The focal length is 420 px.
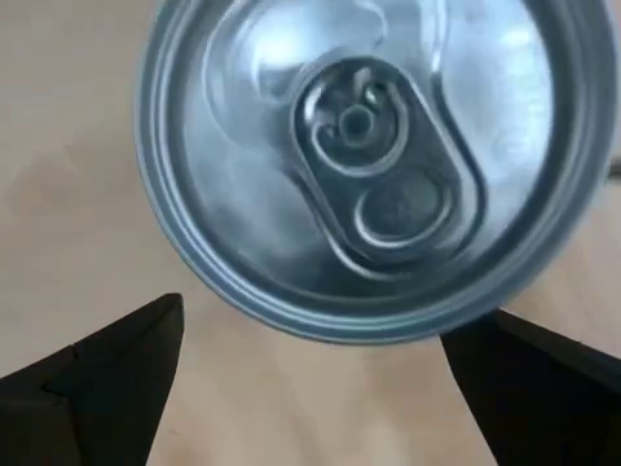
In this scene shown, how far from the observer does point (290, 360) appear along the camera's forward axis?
23.7 centimetres

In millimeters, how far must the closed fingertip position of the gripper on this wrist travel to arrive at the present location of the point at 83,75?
147

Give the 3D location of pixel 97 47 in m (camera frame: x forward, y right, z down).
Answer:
(0.171, -0.090, -0.079)

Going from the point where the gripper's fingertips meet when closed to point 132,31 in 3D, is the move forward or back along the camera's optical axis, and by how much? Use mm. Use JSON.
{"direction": "forward", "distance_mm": 59}

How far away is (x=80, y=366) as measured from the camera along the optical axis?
0.064m

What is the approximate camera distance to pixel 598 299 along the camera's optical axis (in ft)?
0.717

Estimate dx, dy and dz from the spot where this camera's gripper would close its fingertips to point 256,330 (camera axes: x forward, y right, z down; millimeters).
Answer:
(126, -32, 36)

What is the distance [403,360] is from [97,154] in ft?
0.610

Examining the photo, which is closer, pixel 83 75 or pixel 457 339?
pixel 457 339

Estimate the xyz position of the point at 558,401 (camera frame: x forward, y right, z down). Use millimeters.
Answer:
(71, 40, 27)

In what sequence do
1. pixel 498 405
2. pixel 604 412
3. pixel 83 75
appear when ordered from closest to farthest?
1. pixel 604 412
2. pixel 498 405
3. pixel 83 75

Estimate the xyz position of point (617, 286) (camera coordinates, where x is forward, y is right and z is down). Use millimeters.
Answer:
(217, 150, 26)

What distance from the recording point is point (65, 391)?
0.186ft

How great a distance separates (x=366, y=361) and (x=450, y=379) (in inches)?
1.80

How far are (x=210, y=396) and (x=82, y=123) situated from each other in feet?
0.545

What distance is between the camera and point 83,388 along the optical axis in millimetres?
59

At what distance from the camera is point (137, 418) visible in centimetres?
7.8

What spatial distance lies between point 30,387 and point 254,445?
21.9 cm

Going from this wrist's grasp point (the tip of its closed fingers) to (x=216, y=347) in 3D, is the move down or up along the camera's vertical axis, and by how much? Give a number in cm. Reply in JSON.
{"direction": "down", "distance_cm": 4.7}

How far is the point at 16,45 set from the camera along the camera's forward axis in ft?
0.570

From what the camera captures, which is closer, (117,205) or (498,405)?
(498,405)

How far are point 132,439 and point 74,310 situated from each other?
14.4 centimetres

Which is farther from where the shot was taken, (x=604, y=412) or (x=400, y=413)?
(x=400, y=413)

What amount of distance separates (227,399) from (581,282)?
200 mm

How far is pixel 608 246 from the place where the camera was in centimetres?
21.4

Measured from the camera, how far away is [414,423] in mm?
238

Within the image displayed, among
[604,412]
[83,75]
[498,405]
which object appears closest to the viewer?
[604,412]
